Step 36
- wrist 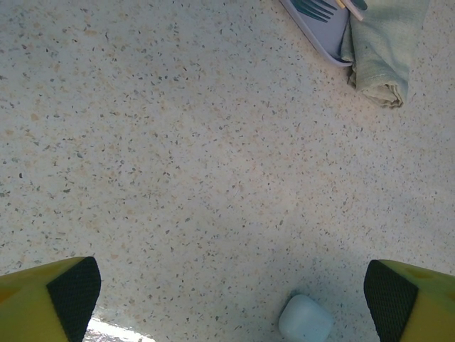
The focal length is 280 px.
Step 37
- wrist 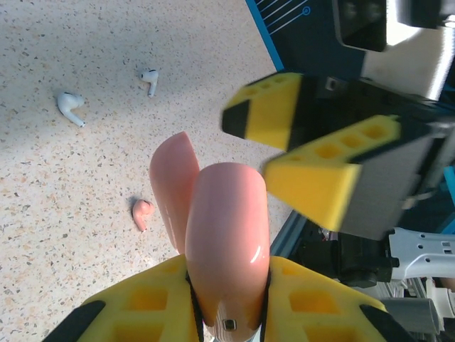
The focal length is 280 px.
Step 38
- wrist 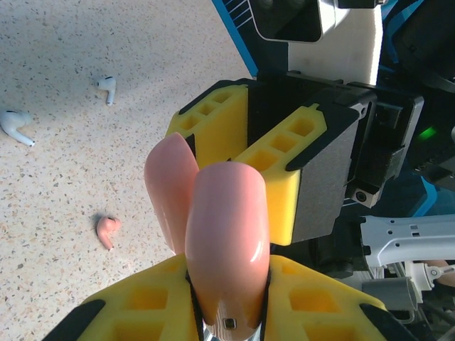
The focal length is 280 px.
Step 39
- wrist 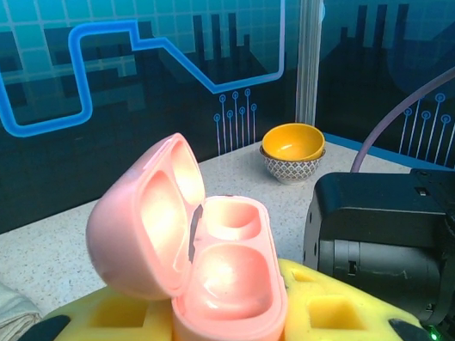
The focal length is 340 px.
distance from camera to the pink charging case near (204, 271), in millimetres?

Estimated at 70mm.

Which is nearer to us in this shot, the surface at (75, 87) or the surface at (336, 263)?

It looks like the surface at (336, 263) is nearer.

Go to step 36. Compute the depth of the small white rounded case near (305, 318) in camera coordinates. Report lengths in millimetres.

Roughly 266mm from the viewpoint.

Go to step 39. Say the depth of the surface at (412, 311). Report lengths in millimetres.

I'd estimate 153mm.

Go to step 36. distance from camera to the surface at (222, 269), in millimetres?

Looks like 248mm.

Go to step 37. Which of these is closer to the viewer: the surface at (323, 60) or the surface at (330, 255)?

the surface at (330, 255)

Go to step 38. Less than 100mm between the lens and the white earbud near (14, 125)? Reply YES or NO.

NO

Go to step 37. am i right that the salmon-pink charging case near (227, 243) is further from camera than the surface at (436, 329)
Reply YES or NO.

NO

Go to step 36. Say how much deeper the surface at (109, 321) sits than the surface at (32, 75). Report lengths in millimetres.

My estimate is 30mm.

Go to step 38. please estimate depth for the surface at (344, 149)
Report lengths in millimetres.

That's 107mm.

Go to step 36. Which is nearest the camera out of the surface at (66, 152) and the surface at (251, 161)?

The surface at (66, 152) is closer to the camera.

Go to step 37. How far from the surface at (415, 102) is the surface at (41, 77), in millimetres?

About 287mm, straight-line.

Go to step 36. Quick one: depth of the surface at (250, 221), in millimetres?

It's roughly 257mm from the lens.

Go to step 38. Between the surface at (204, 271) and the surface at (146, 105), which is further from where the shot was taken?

I'd go with the surface at (146, 105).

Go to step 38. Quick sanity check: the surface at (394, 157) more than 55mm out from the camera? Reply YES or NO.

YES

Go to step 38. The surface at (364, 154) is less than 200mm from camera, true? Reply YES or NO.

YES

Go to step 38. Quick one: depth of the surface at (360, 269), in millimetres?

407mm from the camera.

